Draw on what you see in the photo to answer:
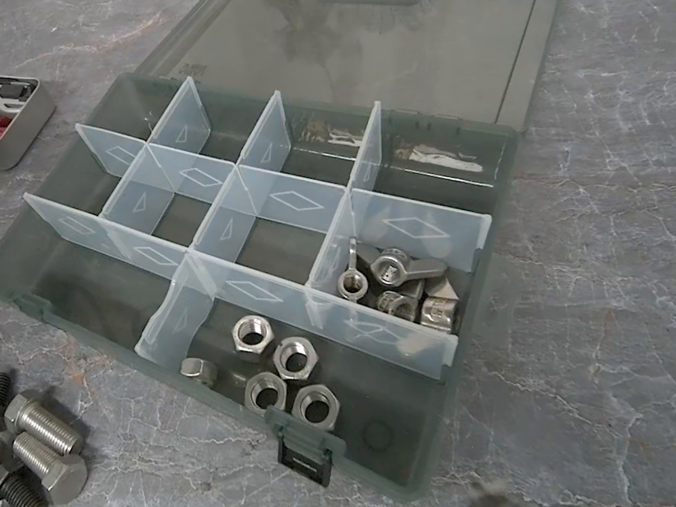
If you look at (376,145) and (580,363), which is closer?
(580,363)

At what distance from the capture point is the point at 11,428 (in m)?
0.275

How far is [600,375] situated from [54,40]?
56.8 centimetres

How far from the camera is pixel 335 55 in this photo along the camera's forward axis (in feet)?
1.423

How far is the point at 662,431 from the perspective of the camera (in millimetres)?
278

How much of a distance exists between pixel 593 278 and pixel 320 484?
18.2 centimetres

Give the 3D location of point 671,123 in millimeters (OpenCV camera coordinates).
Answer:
(193, -75, 367)

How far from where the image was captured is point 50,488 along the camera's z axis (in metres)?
0.249

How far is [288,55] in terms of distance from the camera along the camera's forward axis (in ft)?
1.441

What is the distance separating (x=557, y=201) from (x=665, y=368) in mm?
100

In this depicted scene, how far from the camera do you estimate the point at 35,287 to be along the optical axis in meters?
0.337

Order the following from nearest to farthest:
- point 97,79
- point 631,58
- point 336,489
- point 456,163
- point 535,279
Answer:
point 336,489 → point 535,279 → point 456,163 → point 631,58 → point 97,79

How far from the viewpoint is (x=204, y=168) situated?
0.322 meters

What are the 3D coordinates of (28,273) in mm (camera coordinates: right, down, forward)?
(-228, 14, 331)

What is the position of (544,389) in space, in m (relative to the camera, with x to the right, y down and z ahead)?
(0.098, 0.064, 0.290)

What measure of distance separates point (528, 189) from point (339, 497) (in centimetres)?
20.9

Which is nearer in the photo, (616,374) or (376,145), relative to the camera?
(616,374)

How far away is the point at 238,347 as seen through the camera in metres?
0.291

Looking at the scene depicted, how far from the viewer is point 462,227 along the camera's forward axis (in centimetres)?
28.8

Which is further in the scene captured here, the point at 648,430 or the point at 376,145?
the point at 376,145

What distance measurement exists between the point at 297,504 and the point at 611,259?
211mm

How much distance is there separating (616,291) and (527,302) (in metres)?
0.043

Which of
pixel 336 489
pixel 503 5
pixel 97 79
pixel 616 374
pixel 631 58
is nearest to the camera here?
pixel 336 489
